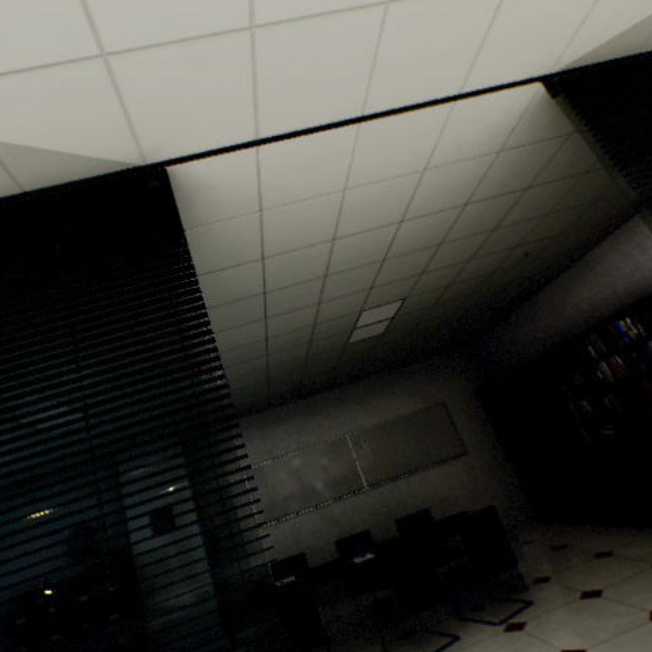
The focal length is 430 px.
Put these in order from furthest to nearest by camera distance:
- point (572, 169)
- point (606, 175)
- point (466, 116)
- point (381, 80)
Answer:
point (606, 175), point (572, 169), point (466, 116), point (381, 80)

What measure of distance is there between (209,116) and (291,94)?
34 centimetres

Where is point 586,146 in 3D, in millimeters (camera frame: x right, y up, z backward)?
(1699, 1189, -3065)

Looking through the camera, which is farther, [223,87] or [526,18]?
[526,18]

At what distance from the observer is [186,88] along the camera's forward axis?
5.17ft

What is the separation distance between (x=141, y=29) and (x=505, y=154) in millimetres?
2219

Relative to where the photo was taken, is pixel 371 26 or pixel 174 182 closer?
pixel 371 26

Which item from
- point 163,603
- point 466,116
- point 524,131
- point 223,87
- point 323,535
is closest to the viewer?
point 223,87

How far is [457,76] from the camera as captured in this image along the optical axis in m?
2.05

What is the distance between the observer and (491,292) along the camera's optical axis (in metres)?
5.51

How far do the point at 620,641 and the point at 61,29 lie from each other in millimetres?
4472

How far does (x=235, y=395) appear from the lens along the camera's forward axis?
5.80m

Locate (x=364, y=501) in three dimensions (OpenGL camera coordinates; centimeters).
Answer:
(58, -281, -698)

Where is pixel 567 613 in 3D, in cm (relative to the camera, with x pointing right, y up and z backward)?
(195, -236, -373)

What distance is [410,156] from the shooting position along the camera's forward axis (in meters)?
2.46

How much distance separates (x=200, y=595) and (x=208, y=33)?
6.62m

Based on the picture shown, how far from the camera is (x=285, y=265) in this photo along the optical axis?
3048mm

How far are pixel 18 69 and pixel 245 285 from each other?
1.92 meters

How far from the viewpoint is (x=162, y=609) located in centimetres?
573

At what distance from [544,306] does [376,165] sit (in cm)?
476

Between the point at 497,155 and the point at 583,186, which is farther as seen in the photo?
the point at 583,186

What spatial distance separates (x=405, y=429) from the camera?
747 cm

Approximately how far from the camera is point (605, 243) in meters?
5.13
